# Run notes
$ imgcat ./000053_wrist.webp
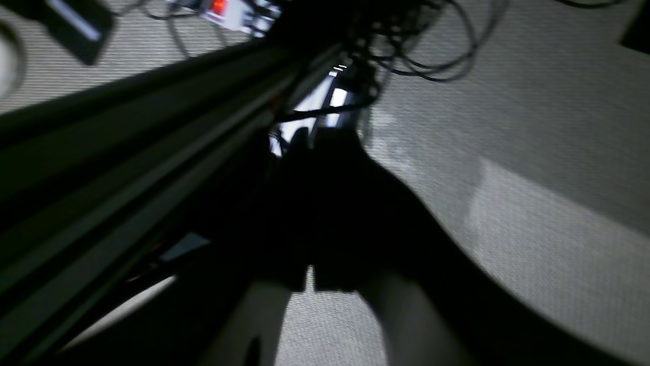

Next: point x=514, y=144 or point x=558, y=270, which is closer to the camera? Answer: Point x=514, y=144
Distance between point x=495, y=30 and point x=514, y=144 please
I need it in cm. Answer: 18.1cm
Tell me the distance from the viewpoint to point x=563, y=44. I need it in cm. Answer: 52.8cm
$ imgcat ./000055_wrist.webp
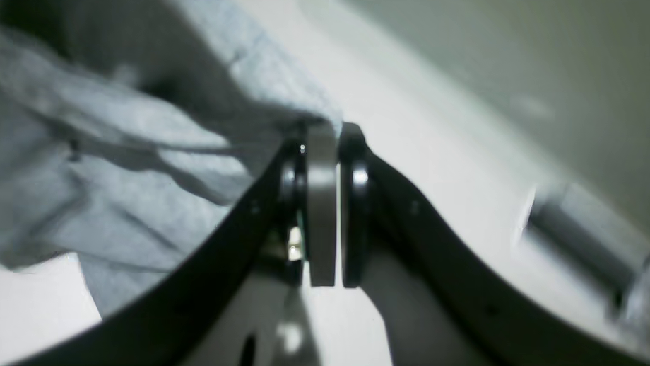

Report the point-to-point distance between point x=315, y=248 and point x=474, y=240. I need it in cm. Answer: 40.9cm
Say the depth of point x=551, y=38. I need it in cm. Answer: 40.6cm
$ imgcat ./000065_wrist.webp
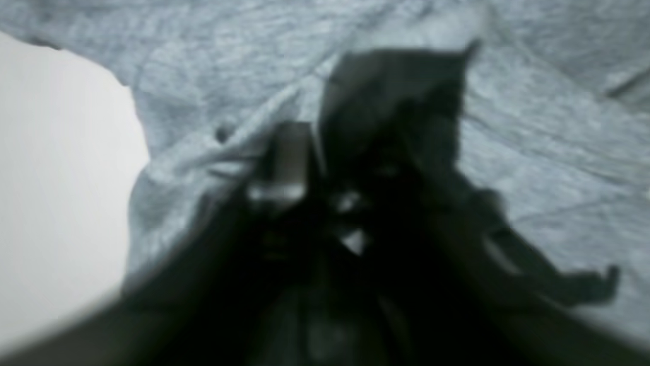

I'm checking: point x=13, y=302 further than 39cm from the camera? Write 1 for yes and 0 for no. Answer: 0
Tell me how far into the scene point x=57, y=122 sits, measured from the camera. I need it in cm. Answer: 18.1cm
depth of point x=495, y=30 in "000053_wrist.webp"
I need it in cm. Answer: 53.5cm
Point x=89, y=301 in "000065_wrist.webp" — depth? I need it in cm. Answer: 20.4cm
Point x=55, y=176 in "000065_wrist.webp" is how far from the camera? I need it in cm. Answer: 18.7cm
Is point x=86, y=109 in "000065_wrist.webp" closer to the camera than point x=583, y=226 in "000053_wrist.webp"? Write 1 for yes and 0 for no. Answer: 1
